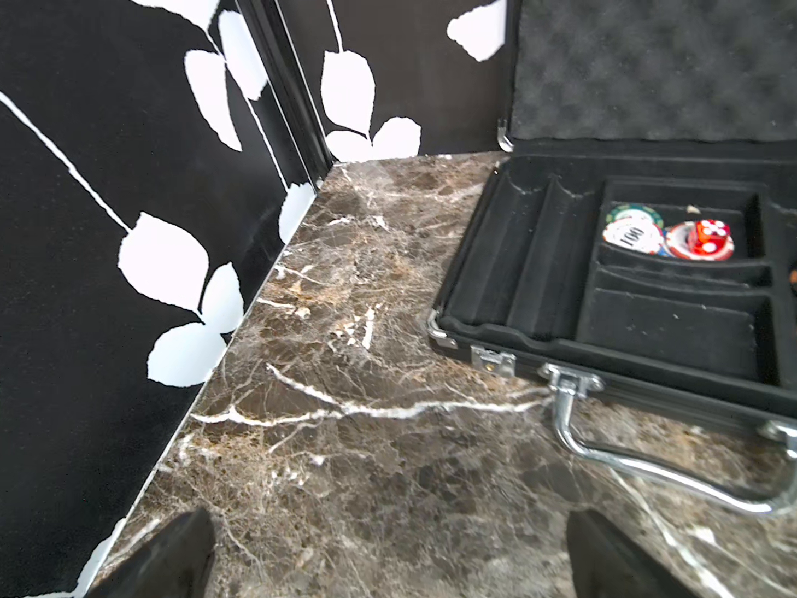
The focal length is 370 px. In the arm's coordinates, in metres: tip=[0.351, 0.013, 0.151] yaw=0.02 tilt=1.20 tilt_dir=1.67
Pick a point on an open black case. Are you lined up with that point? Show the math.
Open black case: at (497, 238)
Spot straight below the gripper: (441, 596)
Offset right in the image: about 0.076 m
Offset up in the image: about 0.233 m
Image right, in the arm's axes = (cos(yaw), sin(yaw)) = (cos(0.02), sin(0.02)) = (1.000, 0.020)
Image up, in the arm's axes = (-sin(yaw), cos(yaw)) = (-0.020, 1.000)
Move = offset right * image right + offset up * image up = 0.076 * (1.000, 0.020) + 0.233 * (-0.020, 1.000) = (0.071, 0.235) m
New position = tip + move = (0.351, 0.013) + (0.071, 0.235) = (0.422, 0.248) m
Distance to move = sqrt(0.071^2 + 0.235^2) = 0.245 m
Lined up (within 0.02 m)? 0.245 >= 0.02, so no
